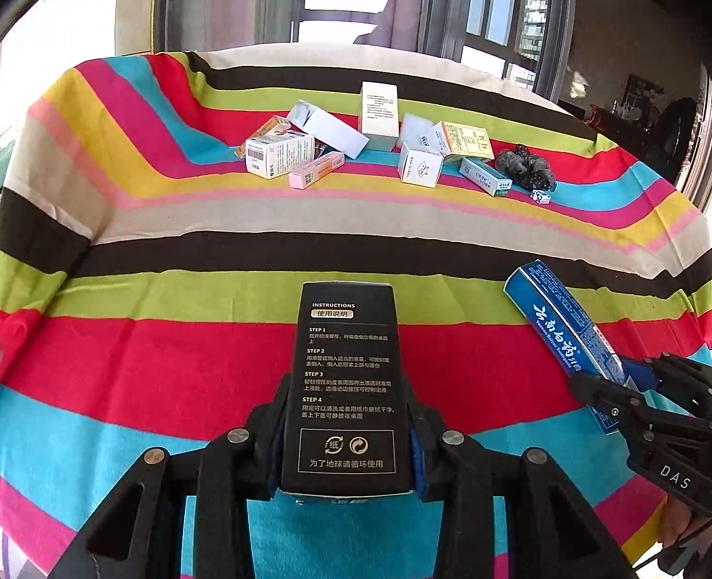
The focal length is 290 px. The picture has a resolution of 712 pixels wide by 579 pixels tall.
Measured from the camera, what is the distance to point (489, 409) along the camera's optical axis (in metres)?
0.125

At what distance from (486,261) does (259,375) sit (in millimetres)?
184

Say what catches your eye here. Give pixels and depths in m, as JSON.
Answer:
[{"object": "black instruction box", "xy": [346, 387], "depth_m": 0.087}, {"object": "striped tablecloth", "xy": [170, 358], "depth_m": 0.122}]

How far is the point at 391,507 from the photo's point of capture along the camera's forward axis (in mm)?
90

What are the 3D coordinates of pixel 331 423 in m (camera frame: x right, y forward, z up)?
(-0.007, 0.078, -0.039)

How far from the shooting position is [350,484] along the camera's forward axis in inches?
2.62

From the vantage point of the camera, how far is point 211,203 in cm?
23.2

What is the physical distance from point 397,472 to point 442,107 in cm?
47.2

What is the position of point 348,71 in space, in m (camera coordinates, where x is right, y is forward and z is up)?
(-0.007, 0.342, 0.326)

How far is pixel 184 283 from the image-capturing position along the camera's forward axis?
160 mm

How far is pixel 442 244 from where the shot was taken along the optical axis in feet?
0.722

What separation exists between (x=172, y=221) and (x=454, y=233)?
0.798 ft

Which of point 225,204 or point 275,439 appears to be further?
point 225,204

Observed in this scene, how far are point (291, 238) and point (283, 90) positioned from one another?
30.5cm

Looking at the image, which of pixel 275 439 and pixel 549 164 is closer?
pixel 275 439

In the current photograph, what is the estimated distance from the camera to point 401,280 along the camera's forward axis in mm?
183

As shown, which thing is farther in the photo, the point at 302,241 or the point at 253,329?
the point at 302,241

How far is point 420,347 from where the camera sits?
0.148 m
